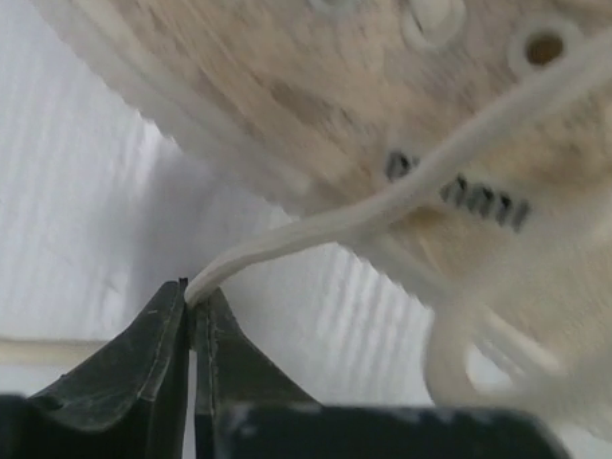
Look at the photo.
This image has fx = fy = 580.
The spot at pixel (392, 126) and the spot at pixel (70, 376): distance, in inches?
around 2.6 inches

The spot at pixel (283, 215) and the spot at pixel (426, 326): distance, in inches?
around 1.9 inches

The spot at pixel (595, 110) and the spot at pixel (231, 246): distance, in inches?
around 3.4 inches

How much further from the camera does the spot at pixel (426, 326) appear to be than the spot at pixel (392, 126), in inches?
around 2.3 inches

Can you tell me whether the spot at pixel (70, 376) or the spot at pixel (283, 215) is closer to the camera?
the spot at pixel (70, 376)

How much distance separates the camera from the spot at pixel (129, 246), in inches?
around 5.7 inches

